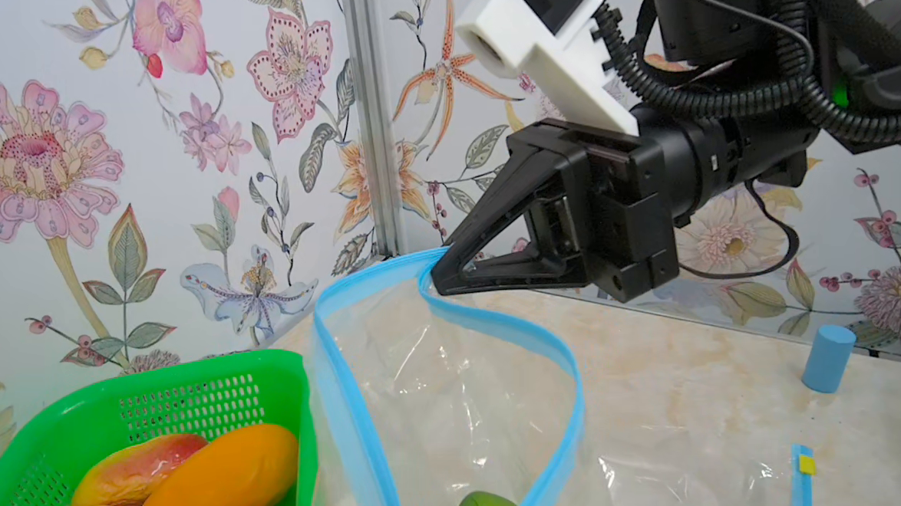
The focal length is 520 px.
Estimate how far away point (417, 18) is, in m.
0.750
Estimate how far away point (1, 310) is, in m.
0.471
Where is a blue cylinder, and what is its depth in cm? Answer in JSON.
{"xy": [830, 356], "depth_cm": 49.6}
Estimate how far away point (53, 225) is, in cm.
49.6
